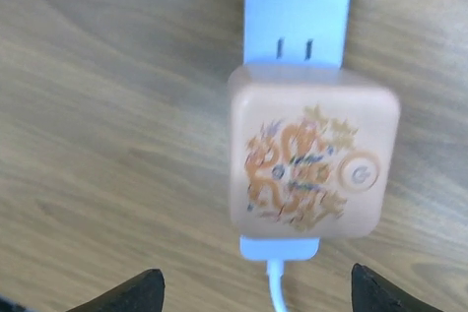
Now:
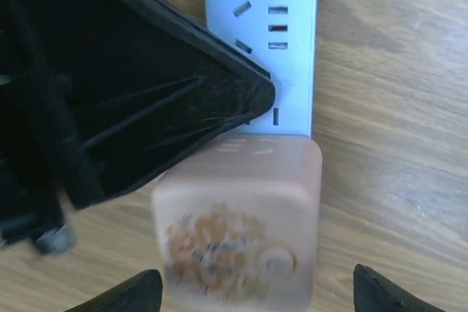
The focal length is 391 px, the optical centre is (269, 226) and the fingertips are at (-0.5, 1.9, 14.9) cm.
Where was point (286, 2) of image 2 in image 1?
out of view
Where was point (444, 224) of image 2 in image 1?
[451, 177]
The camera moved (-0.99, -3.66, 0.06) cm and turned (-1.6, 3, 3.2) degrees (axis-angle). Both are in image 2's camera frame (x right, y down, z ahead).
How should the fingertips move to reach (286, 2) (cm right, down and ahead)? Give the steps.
Same point in image 1: out of view, so can't triangulate
Depth by eye: about 14.8 cm
Right of the camera = (x - centre x) * depth / focal length = (286 - 269) * 14.8 / 391 = 0.6 cm
Down from the camera = (y - centre y) * depth / focal length = (2 - 226) * 14.8 / 391 = -8.5 cm
Offset = (right, down, depth) - fingertips = (0.6, -8.5, 14.8) - (-0.5, 1.9, 14.9) = (1.1, -10.4, -0.1) cm
Between the fingers? no
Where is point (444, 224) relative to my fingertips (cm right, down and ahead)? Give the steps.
Same point in image 1: (451, 177)
Lens distortion: small
With the camera's turn undone = (451, 177) rotated by (1.6, -3, -3.2) degrees = (424, 158)
Disparity in y = 158 - 224 = -66 px
Pixels from centre = 158 - 226 = -68 px
Depth = (focal length * move down - pixels from centre * move ahead) / disparity = (391 * (-3.66) - (-68) * 0.06) / (-66) = (-1431.06 - (-4.08)) / (-66) = -1426.98 / (-66) = 21.6 cm
Right of the camera = (x - centre x) * depth / focal length = (444 - 269) * 21.6 / 391 = 9.7 cm
Down from the camera = (y - centre y) * depth / focal length = (224 - 226) * 21.6 / 391 = -0.1 cm
Offset = (right, down, depth) - fingertips = (9.7, -0.1, 21.6) - (-0.5, 1.9, 14.9) = (10.2, -2.0, 6.7) cm
Between the fingers? no
